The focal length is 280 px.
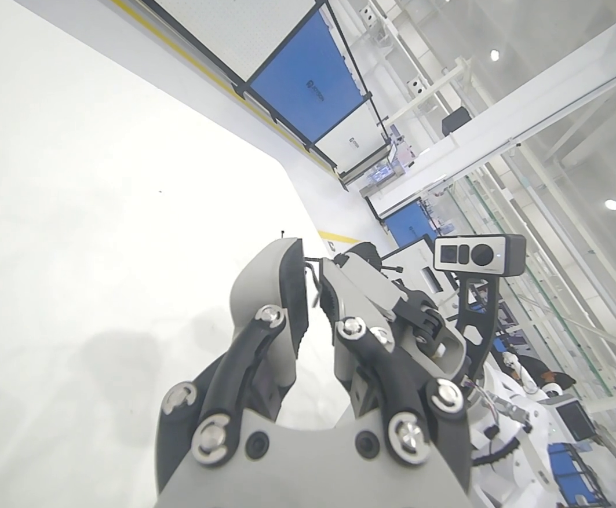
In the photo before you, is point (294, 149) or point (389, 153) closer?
point (294, 149)

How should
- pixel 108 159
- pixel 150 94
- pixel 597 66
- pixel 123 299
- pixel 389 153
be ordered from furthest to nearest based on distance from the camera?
pixel 389 153 → pixel 597 66 → pixel 150 94 → pixel 108 159 → pixel 123 299

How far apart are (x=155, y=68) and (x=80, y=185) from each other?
1.678m

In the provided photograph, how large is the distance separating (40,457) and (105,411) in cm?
3.9

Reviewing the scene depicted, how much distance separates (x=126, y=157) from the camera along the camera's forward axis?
0.302 meters

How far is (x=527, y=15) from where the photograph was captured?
311.9cm

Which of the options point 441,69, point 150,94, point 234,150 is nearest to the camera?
point 150,94

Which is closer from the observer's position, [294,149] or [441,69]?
[294,149]

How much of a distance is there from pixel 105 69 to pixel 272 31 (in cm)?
213.6

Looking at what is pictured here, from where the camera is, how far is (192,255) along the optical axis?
0.313 metres

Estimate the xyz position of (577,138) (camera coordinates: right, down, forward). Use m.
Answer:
(3.689, -1.597, 3.485)

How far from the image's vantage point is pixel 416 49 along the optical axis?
4.841 metres

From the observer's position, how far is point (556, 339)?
4.328 metres

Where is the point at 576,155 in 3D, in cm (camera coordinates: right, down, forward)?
(382.6, -141.5, 363.6)

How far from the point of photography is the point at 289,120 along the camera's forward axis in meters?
2.810

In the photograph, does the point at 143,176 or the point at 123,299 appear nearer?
the point at 123,299

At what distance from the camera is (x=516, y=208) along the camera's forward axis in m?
4.506

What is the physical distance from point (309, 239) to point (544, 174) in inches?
197.56

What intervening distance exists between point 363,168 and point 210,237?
415.8cm

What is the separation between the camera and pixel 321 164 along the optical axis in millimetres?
3606

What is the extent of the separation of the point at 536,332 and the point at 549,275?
1018mm

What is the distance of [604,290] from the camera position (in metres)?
3.577

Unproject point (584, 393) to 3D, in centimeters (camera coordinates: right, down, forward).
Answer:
(456.3, 228.7, 407.7)
